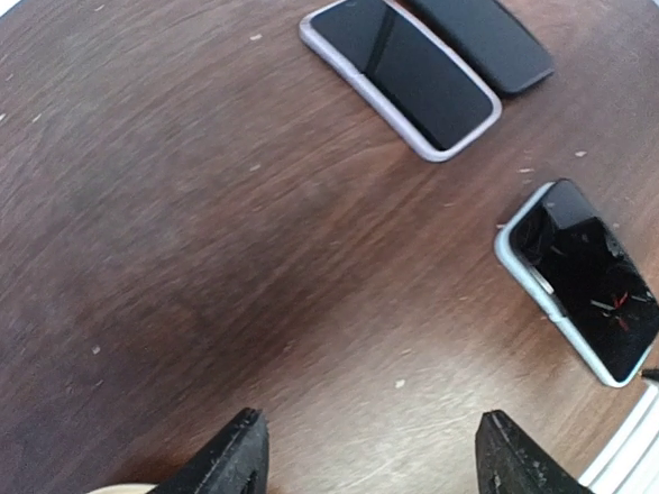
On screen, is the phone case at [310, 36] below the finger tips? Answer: No
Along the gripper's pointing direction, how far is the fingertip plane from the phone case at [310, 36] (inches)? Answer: 8.8 inches
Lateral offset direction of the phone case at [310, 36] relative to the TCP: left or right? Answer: Left
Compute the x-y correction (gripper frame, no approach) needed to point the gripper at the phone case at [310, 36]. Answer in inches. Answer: 1.8 inches to the left and 4.6 inches up
